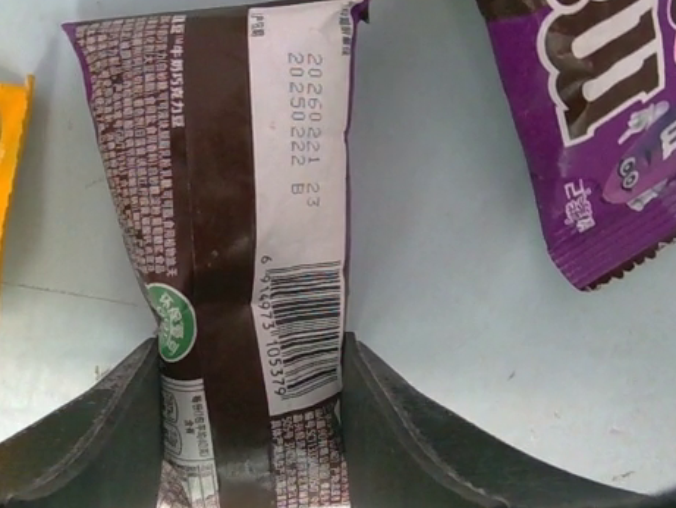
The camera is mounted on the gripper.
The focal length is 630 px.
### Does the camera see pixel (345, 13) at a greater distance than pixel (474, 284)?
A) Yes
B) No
B

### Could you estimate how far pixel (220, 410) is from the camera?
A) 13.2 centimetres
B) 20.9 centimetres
A

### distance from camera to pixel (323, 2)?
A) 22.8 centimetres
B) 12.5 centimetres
B

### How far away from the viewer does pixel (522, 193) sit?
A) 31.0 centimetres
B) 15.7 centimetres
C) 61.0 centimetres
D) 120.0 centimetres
B

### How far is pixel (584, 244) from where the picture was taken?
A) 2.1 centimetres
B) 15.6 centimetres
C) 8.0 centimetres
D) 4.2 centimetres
B

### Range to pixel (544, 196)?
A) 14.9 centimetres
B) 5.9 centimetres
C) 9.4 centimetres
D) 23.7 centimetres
A

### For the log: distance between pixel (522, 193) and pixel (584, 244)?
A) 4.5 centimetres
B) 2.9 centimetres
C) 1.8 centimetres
C

